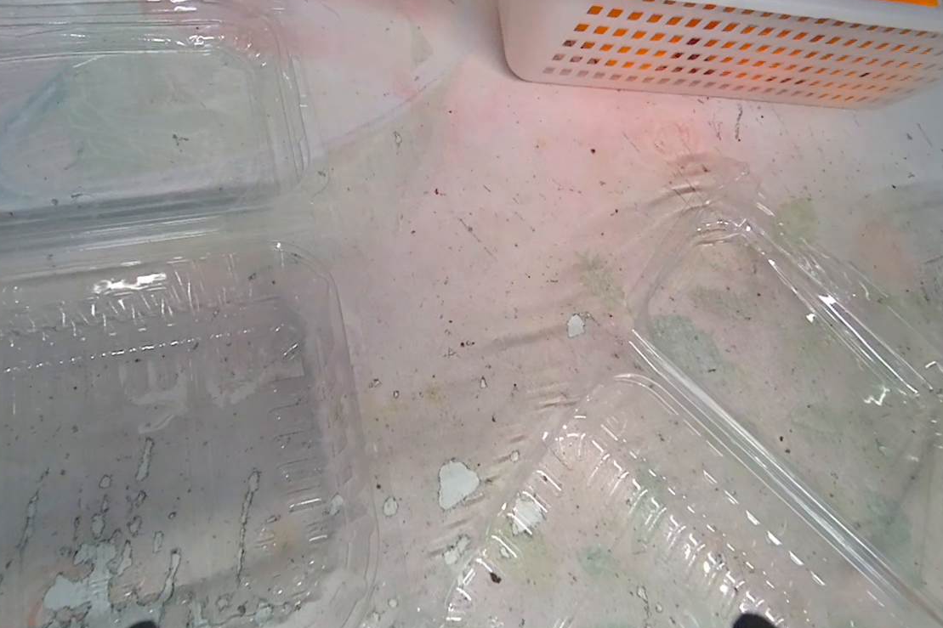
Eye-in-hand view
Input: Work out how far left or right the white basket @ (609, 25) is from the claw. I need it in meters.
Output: For the white basket @ (609, 25): 0.081m right.
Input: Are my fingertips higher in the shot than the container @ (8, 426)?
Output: No.
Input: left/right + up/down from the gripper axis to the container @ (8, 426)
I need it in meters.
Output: It's 0.179m left and 0.061m down.
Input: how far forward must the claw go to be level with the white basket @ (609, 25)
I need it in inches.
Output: About 9.8in along the axis.
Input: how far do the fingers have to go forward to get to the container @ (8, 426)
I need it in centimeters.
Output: 12.5cm or so.
